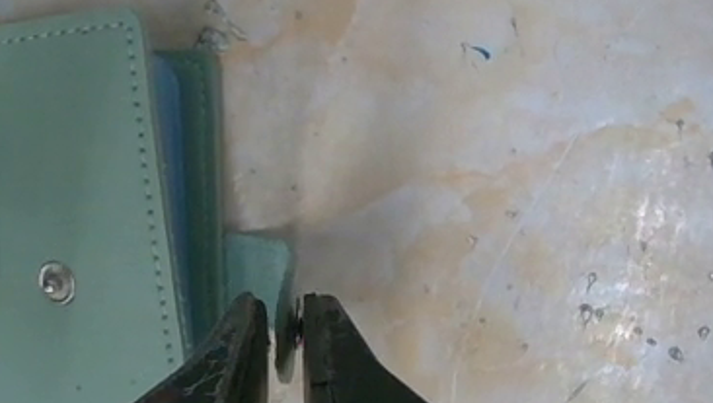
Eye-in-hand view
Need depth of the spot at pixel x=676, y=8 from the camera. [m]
Somewhere near 0.176 metres.
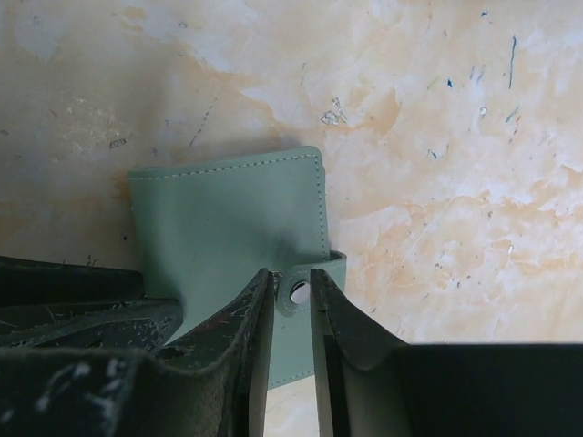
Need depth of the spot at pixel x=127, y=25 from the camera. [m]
Somewhere near 0.139 metres.
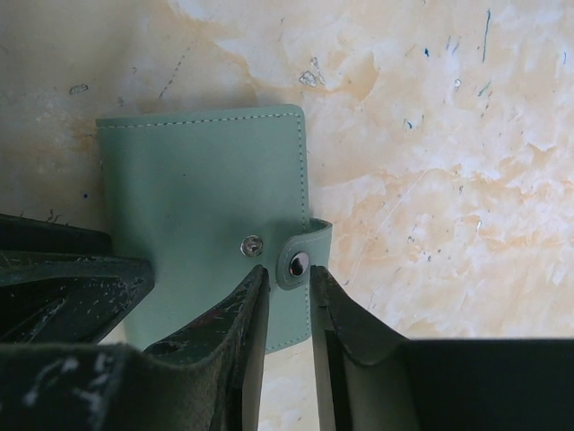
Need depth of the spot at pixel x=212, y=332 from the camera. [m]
Somewhere near 0.084 metres.
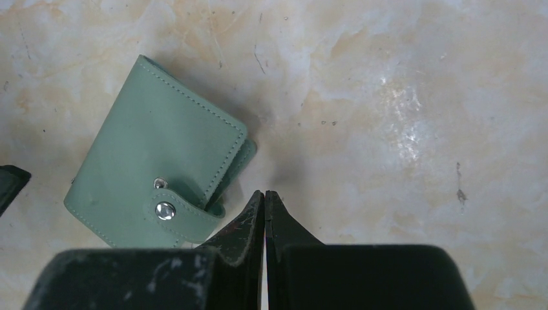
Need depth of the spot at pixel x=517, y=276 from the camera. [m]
Somewhere near 0.145 metres.
